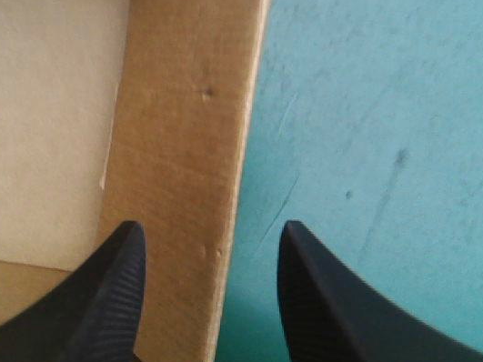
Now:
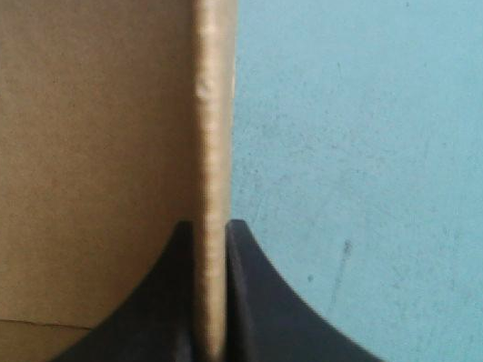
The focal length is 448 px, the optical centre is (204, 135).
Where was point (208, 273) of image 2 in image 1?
moved
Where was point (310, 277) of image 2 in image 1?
[349, 194]
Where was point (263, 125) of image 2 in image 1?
[296, 6]
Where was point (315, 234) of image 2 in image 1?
[360, 143]
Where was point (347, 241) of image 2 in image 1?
[402, 150]
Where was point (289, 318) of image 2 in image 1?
on the gripper
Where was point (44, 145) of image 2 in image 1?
out of view
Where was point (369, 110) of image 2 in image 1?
out of view
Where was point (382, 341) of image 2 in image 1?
[438, 266]
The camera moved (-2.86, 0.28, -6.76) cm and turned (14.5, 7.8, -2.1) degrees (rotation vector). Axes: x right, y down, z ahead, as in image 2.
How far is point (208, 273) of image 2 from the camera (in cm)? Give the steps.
In image 1: it moved, so can't triangulate
Depth by eye ≈ 9.0 cm
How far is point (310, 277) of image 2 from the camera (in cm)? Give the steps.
In image 1: (349, 194)
Lens distortion: small
Without the rotation = (349, 194) rotated by (-14.5, -7.8, 2.1) degrees = (287, 316)
Parallax in y = 316 - 277 = 39 px
Pixels from centre = 316 - 135 = 181 px
Depth = (focal length * move down - pixels from centre * move ahead) / parallax = (448 * 0.28 - 181 * (-6.76)) / 39 = (125.44 - (-1223.56)) / 39 = 1349 / 39 = 34.6 cm
